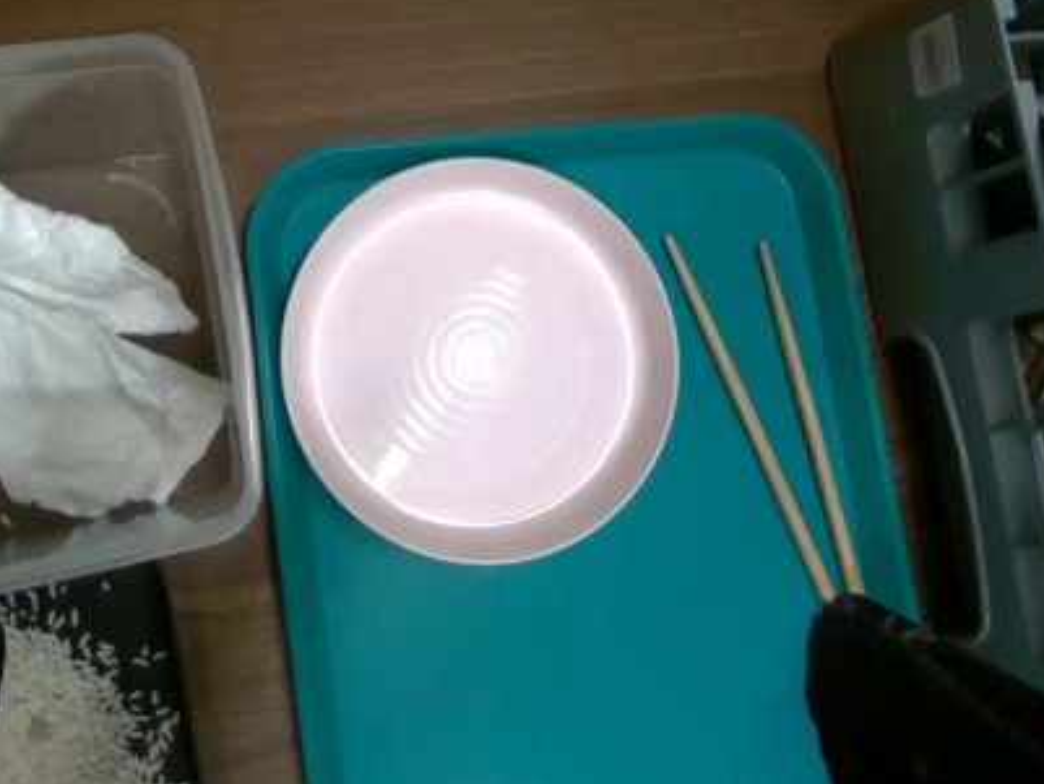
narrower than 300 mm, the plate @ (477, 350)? Yes.
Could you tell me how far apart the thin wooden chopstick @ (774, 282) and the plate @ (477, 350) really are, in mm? 165
